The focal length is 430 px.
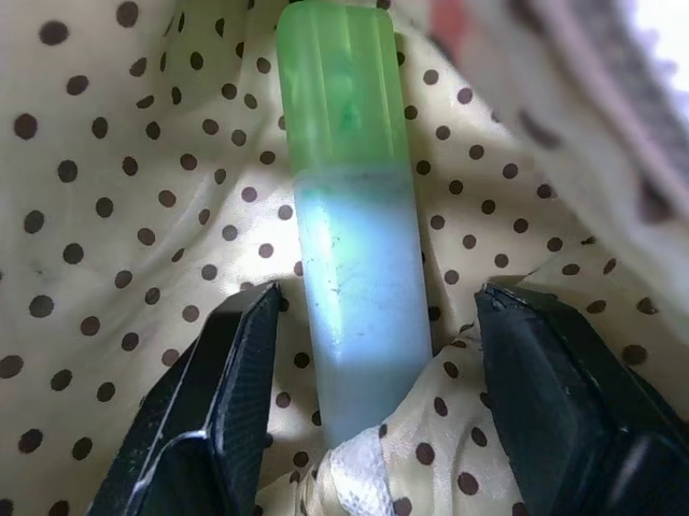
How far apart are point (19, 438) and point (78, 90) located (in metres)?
0.07

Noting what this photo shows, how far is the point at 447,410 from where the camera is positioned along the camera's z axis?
0.09m

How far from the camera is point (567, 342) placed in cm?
7.0

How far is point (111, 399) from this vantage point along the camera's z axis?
90mm

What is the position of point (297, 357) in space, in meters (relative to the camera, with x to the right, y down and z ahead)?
(-0.010, 0.024, 0.104)

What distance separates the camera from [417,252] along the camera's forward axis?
0.10 m

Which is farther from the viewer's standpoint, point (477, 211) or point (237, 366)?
point (477, 211)

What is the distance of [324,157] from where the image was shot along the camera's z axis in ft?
0.29

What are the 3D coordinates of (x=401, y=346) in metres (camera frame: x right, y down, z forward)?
(0.013, 0.019, 0.091)

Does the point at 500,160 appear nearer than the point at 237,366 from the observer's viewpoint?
No

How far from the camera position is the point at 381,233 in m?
0.09

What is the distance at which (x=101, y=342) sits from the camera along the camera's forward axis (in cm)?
9.1

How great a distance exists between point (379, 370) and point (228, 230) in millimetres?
50

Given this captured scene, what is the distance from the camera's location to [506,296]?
0.09 meters

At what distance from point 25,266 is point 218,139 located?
0.05 meters

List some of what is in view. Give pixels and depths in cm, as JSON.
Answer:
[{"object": "green marker", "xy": [351, 216], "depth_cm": 9.0}]

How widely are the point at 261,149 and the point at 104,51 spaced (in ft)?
0.14
